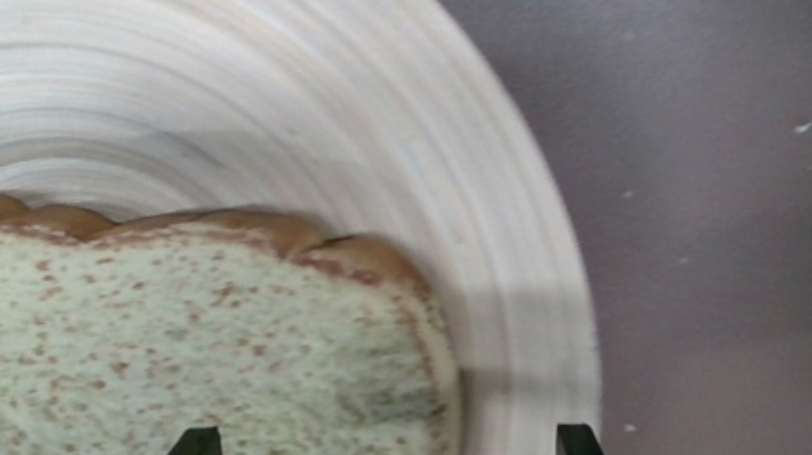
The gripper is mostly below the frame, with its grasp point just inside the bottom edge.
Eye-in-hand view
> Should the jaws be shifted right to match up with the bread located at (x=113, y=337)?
no
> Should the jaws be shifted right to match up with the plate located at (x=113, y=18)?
no
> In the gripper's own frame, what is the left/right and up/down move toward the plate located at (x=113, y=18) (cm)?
left: 7.0 cm and up: 10.3 cm
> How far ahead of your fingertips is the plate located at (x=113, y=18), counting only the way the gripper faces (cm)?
2.4 cm
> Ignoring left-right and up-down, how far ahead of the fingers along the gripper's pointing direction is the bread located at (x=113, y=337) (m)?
0.024 m
